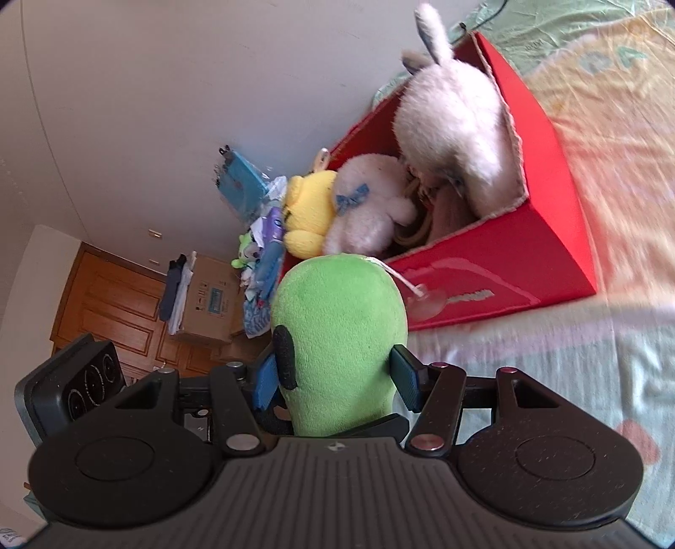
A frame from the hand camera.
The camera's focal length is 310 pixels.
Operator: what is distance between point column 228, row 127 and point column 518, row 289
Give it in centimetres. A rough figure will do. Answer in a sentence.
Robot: Taking depth into account, point column 228, row 127 and point column 518, row 289 are 92 centimeters apart.
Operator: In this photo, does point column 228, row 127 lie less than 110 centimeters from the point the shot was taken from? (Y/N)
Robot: Y.
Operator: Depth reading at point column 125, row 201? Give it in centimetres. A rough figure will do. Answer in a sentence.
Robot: The range from the camera to point column 125, row 201 is 132 centimeters.
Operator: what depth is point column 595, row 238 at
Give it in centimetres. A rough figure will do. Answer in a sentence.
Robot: Point column 595, row 238 lies at roughly 18 centimeters from the camera.
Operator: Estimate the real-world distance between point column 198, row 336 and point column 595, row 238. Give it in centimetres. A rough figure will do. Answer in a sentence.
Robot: The vector from point column 198, row 336 to point column 595, row 238 has a length of 133 centimeters.
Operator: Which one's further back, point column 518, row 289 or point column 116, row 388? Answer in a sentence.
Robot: Between point column 518, row 289 and point column 116, row 388, the greater distance from the camera belongs to point column 518, row 289.
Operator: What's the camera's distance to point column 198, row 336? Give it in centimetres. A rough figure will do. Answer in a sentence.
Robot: Measured from the camera, point column 198, row 336 is 121 centimeters away.
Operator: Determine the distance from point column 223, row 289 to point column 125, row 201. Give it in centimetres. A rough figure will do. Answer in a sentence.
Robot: A straight line from point column 223, row 289 to point column 125, row 201 would be 73 centimeters long.
